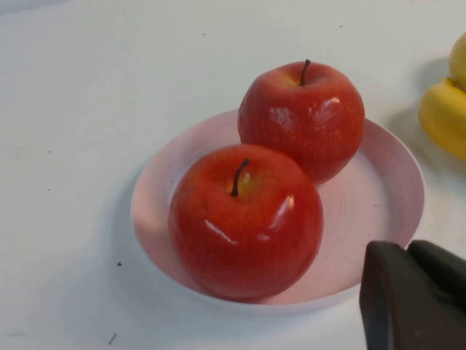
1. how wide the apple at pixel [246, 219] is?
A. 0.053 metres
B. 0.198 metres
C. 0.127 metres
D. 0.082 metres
D
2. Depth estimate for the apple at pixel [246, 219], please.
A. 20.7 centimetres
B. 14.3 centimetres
A
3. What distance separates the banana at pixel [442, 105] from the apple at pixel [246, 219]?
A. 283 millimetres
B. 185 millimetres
B
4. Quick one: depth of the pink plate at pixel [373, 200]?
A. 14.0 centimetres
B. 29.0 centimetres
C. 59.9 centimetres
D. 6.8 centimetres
B
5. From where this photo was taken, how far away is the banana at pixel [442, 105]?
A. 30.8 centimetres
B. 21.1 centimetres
A
